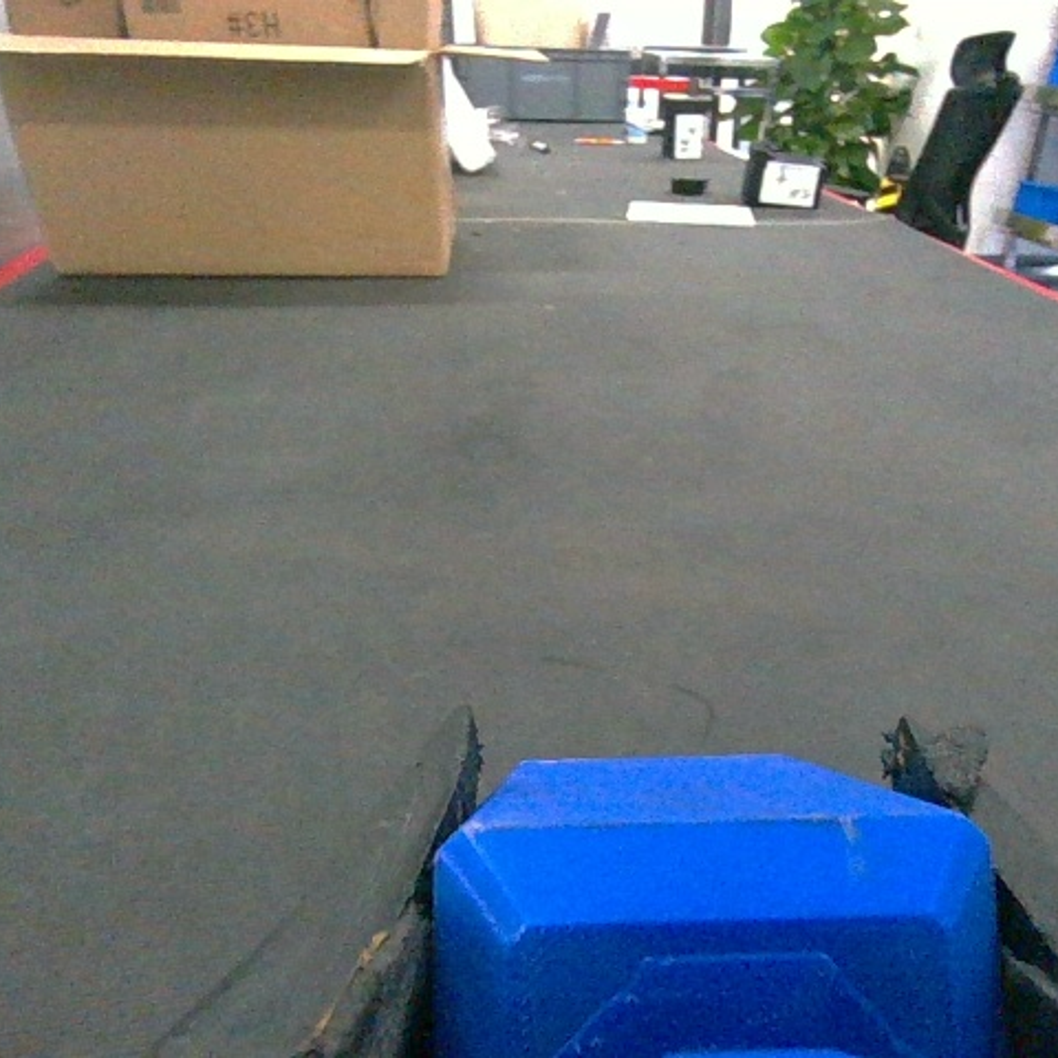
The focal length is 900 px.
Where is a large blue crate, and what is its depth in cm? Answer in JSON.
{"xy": [631, 909], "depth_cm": 6.3}
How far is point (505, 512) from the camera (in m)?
0.600
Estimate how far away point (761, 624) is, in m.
0.498
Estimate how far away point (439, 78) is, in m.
1.029
